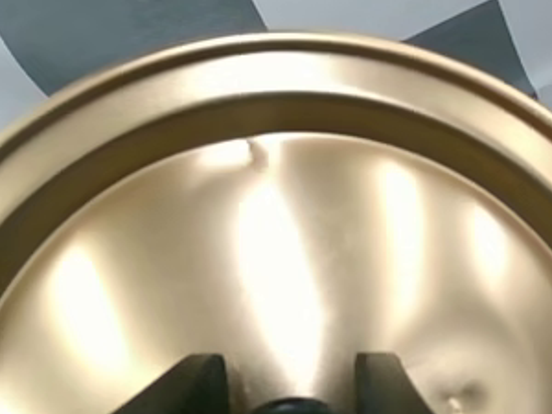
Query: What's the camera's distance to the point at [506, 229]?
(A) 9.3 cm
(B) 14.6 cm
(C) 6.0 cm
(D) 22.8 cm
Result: B
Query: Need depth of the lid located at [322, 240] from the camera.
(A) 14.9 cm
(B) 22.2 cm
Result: A
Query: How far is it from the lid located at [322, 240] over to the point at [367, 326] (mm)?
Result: 20 mm.
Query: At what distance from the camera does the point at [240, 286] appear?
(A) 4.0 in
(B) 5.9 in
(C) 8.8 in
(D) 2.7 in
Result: B
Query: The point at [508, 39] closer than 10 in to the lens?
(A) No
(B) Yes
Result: A
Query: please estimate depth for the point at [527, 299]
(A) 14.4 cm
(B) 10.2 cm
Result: A
